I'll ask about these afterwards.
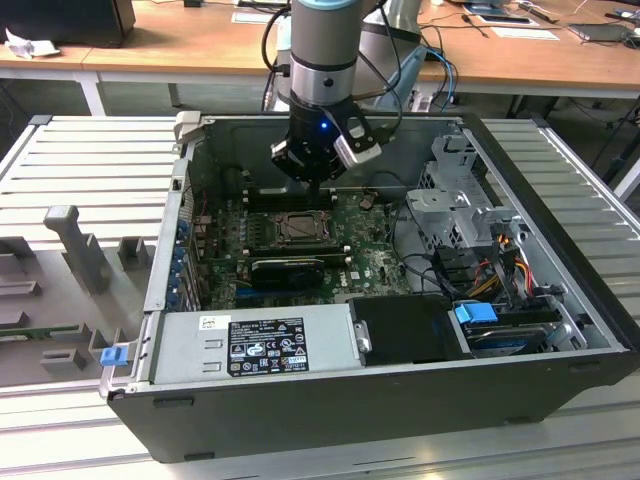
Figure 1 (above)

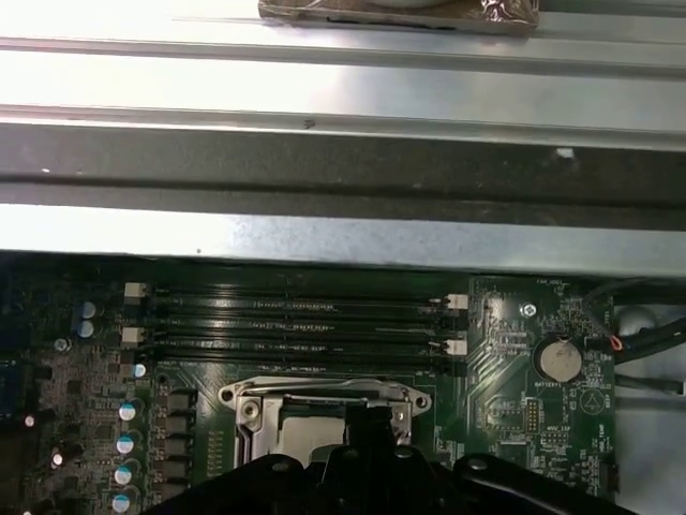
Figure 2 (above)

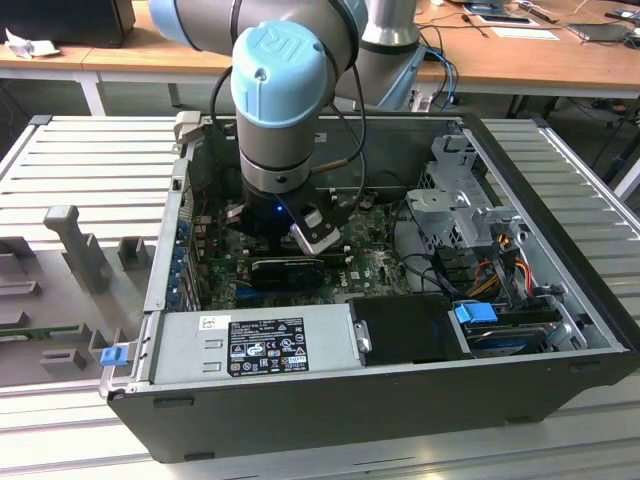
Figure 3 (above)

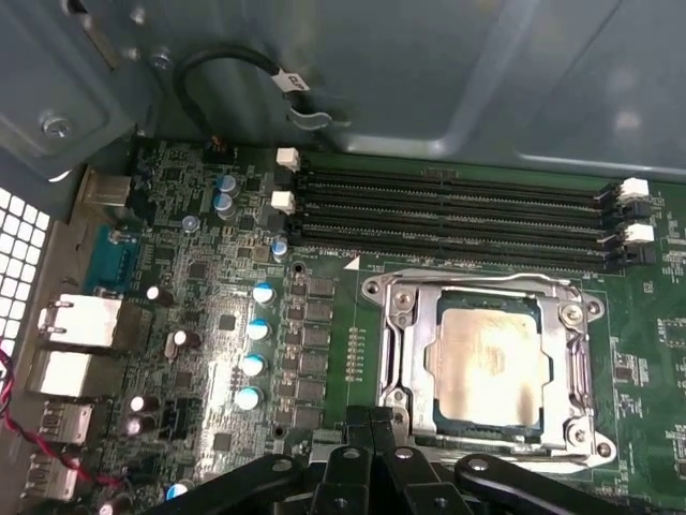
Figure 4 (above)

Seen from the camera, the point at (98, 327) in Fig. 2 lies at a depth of 206 millimeters.
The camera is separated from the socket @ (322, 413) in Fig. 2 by 200 millimeters.
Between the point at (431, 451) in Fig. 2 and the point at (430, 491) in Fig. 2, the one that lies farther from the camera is the point at (431, 451) in Fig. 2.
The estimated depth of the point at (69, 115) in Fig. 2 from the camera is 239 millimeters.
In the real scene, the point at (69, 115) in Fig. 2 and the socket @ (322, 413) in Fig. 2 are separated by 216 millimeters, point to point.
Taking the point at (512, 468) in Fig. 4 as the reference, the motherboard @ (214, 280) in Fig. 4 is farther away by 77 millimeters.
